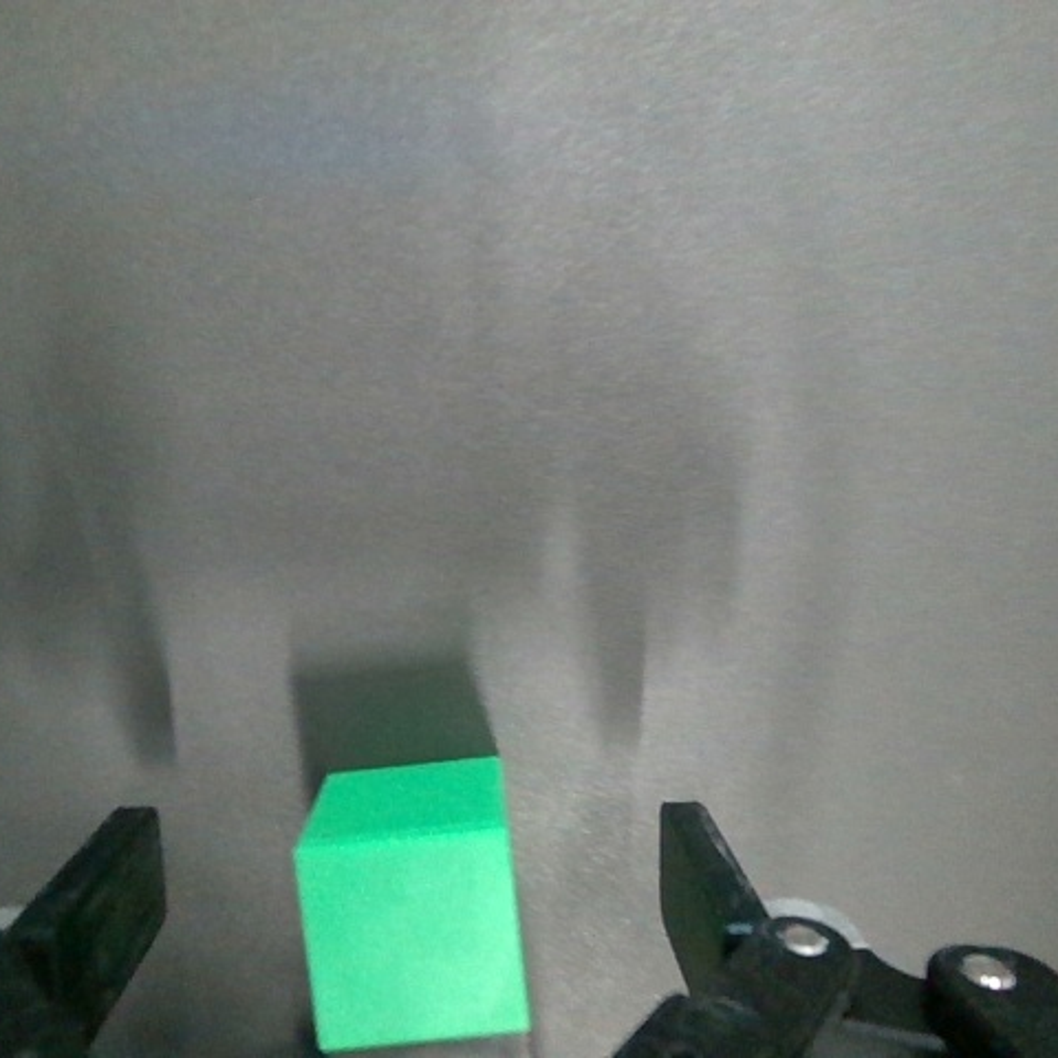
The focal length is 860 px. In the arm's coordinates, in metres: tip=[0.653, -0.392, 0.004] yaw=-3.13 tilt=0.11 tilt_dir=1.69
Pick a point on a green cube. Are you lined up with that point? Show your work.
Green cube: at (404, 869)
Where the gripper would land: (413, 861)
Error right in the image ≈ 0.000 m
Error up in the image ≈ 0.013 m
Image right, in the arm's axes = (cos(yaw), sin(yaw)) = (cos(-3.13), sin(-3.13)) = (-1.000, -0.012)
Image up, in the arm's axes = (-sin(yaw), cos(yaw)) = (0.012, -1.000)
Move = error right * image right + error up * image up = 0.000 * (-1.000, -0.012) + 0.013 * (0.012, -1.000) = (0.000, -0.013) m
Target = tip + move = (0.653, -0.392) + (0.000, -0.013) = (0.653, -0.405) m
Distance to move = sqrt(0.000^2 + (-0.013)^2) = 0.013 m
Lined up (within 0.02 m)? 0.013 < 0.02, so yes
